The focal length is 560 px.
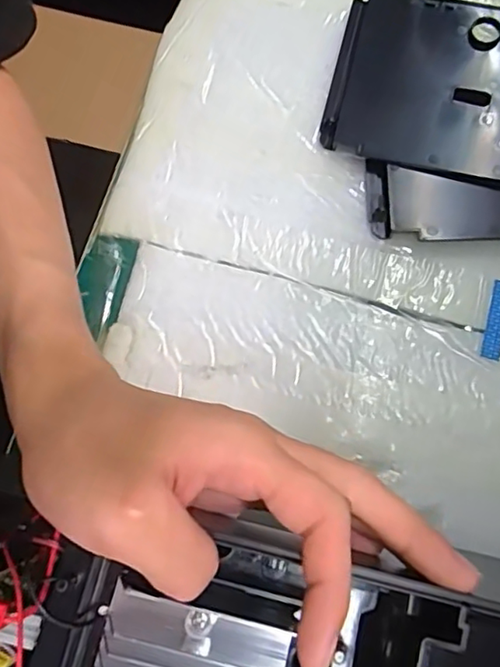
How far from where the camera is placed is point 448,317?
335 mm

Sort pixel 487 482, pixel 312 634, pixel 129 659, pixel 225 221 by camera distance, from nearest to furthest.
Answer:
pixel 312 634, pixel 129 659, pixel 487 482, pixel 225 221

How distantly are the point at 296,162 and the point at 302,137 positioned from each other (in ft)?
0.061

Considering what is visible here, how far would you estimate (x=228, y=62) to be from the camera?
37.9cm

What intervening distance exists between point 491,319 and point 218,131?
0.215 metres

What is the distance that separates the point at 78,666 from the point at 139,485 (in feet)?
0.339

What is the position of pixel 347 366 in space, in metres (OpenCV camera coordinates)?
(0.059, 0.019, 0.336)

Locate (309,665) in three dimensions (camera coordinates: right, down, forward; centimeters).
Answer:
(1.8, 9.3, 17.2)

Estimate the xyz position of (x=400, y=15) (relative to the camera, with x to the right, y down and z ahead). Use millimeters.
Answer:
(104, -220, 358)

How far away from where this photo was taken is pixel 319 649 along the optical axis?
0.564 ft

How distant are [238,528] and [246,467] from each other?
0.164 feet

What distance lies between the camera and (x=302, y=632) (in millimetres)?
174

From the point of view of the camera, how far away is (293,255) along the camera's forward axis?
351 mm

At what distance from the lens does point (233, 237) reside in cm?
35.7

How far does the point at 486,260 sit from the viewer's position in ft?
1.086

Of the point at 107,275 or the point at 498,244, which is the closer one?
the point at 498,244

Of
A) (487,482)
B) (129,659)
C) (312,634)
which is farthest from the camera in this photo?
(487,482)

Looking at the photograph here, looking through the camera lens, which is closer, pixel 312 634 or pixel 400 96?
pixel 312 634

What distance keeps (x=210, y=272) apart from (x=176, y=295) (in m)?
0.025

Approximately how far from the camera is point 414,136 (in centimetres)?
34.0

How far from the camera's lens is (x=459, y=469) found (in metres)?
0.324

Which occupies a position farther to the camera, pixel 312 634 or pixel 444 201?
pixel 444 201

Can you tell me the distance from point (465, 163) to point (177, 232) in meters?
0.187
